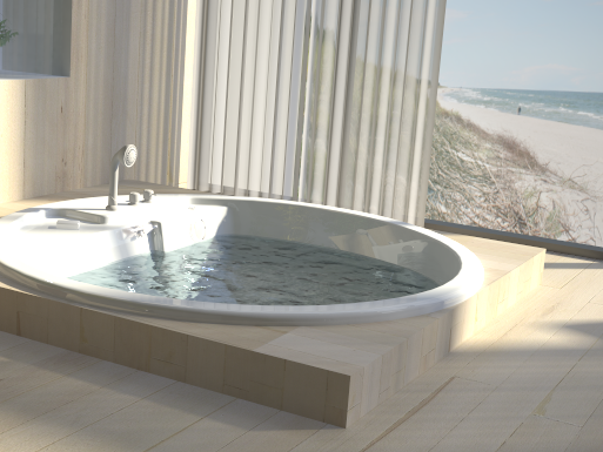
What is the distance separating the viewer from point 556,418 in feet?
8.26

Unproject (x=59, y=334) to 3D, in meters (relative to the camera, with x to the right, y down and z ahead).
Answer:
(-0.64, 0.28, 2.69)

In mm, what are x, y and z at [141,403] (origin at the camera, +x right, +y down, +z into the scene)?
(-368, 409, 2378)

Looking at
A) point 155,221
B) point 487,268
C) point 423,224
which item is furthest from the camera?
point 423,224

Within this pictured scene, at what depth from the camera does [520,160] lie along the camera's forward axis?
46.5 feet

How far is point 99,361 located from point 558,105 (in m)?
12.1

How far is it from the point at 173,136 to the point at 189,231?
40.6 inches

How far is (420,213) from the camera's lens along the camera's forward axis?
14.6 ft

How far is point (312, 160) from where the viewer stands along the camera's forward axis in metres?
4.59

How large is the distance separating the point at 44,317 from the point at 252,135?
2.14 meters

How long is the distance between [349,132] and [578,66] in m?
10.1

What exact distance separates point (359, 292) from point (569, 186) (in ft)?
37.0

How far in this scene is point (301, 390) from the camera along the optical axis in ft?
7.80

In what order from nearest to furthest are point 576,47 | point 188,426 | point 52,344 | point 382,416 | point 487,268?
point 188,426 → point 382,416 → point 52,344 → point 487,268 → point 576,47

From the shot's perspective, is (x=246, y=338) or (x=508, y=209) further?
(x=508, y=209)

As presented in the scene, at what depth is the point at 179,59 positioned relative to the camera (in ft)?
15.6

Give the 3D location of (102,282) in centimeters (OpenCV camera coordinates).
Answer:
(-63, 18, 327)

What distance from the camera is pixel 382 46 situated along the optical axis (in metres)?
4.35

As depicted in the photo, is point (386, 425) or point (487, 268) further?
point (487, 268)

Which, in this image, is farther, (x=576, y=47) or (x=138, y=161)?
(x=576, y=47)

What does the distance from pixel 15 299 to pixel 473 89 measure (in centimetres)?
1183

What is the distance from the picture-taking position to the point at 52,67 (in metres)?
4.04

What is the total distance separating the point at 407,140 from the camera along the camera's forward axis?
4405 mm
